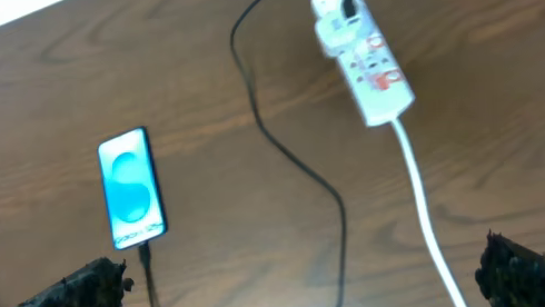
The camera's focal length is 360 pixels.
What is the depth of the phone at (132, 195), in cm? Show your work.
Real size ≈ 15.5 cm
Edges: (119, 136), (142, 242)
Size in pixels = sqrt((142 - 119)^2 + (242 - 136)^2) = 108 px
Distance from the camera = focal length * real size / size in pixels = 360 * 15.5 / 108 = 51.7 cm
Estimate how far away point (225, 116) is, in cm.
50.8
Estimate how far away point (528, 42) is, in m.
0.466
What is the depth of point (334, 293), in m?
0.419
